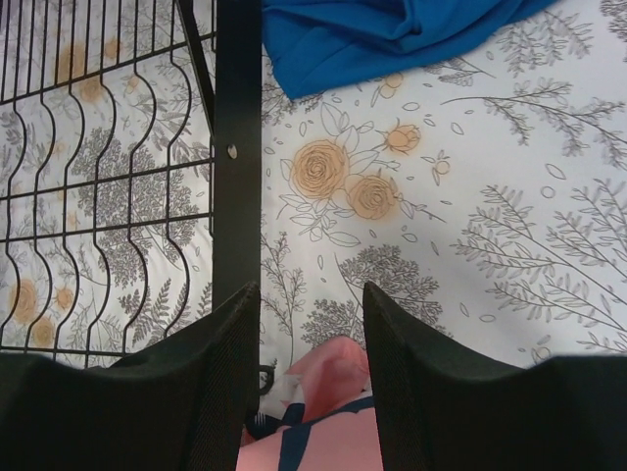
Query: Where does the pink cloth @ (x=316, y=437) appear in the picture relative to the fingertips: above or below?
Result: below
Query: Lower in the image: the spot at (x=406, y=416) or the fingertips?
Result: the spot at (x=406, y=416)
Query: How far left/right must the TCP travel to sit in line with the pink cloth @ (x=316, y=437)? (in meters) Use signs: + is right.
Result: +0.003
